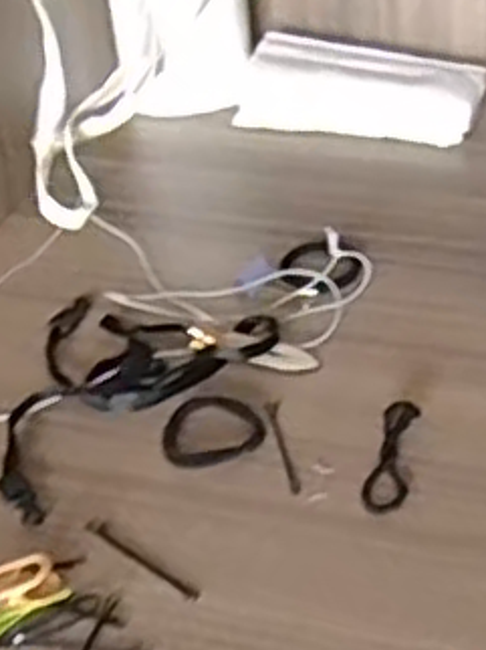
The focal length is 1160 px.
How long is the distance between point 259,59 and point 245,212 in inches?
4.75

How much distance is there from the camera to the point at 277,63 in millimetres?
657

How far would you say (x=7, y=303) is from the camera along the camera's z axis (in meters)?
0.538

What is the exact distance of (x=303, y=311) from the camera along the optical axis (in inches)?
20.14

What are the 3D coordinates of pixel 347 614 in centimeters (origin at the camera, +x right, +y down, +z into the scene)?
(3.5, 9.5, 38.1)

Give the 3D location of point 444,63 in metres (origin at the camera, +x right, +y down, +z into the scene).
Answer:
(0.115, -0.149, 0.649)

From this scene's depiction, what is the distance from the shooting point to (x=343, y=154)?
62.8cm

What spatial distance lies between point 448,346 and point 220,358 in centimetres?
9.7

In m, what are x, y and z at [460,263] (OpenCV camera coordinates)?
(0.103, -0.029, 0.540)

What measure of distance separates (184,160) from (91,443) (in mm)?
226

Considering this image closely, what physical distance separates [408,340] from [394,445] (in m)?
0.067

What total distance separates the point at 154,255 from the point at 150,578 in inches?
7.88

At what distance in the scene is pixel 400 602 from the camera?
0.384 meters

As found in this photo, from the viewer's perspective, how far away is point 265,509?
1.386ft

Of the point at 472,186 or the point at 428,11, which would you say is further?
the point at 428,11

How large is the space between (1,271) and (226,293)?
112mm

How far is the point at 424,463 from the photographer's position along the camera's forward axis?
1.423 feet

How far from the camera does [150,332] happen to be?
0.505m

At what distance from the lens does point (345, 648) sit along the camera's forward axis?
14.62 inches
